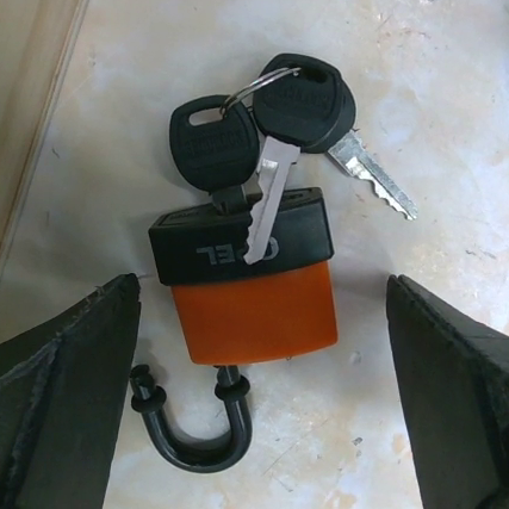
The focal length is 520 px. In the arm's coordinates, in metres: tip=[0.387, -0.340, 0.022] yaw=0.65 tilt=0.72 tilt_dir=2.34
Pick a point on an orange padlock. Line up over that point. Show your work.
Orange padlock: at (255, 305)
Going straight down, the gripper lands at: (262, 289)
Error right in the image ≈ -0.001 m
Error up in the image ≈ 0.001 m
Image right, in the arm's axes = (cos(yaw), sin(yaw)) = (cos(0.65), sin(0.65)) = (0.796, 0.605)
Image up, in the arm's axes = (-sin(yaw), cos(yaw)) = (-0.605, 0.796)
Move = error right · image right + error up · image up = -0.001 · (0.796, 0.605) + 0.001 · (-0.605, 0.796) = (-0.001, 0.000) m
Target = tip + move = (0.387, -0.340) + (-0.001, 0.000) = (0.386, -0.340) m
Length of the move = √((-0.001)² + 0.000²) = 0.001 m
Lined up to begin with (within 0.02 m)? 0.001 < 0.02, so yes
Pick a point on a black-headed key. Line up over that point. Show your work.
Black-headed key: at (212, 150)
Going straight down, the gripper lands at: (262, 289)
Error right in the image ≈ -0.011 m
Error up in the image ≈ 0.040 m
Image right, in the arm's axes = (cos(yaw), sin(yaw)) = (cos(0.65), sin(0.65)) = (0.796, 0.605)
Image up, in the arm's axes = (-sin(yaw), cos(yaw)) = (-0.605, 0.796)
Move = error right · image right + error up · image up = -0.011 · (0.796, 0.605) + 0.040 · (-0.605, 0.796) = (-0.033, 0.025) m
Target = tip + move = (0.387, -0.340) + (-0.033, 0.025) = (0.354, -0.315) m
Length of the move = √((-0.033)² + 0.025²) = 0.041 m
Lined up to begin with (within 0.02 m)? 0.041 ≥ 0.02, so no
